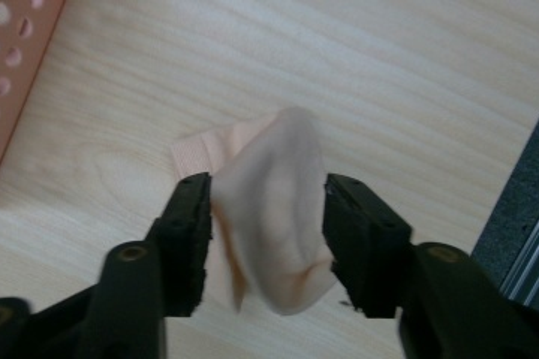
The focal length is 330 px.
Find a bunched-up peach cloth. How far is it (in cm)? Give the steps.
Position in the image: (274, 225)
Edges: (239, 121), (286, 314)
Size in pixels = sqrt((286 - 239)**2 + (314 - 121)**2) = 199 px
True size ~ 10.7 cm
Depth = focal length * true size / size in pixels = 330 * 10.7 / 199 = 17.7 cm
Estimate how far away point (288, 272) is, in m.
0.17
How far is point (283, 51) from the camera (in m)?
0.18
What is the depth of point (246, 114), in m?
0.18
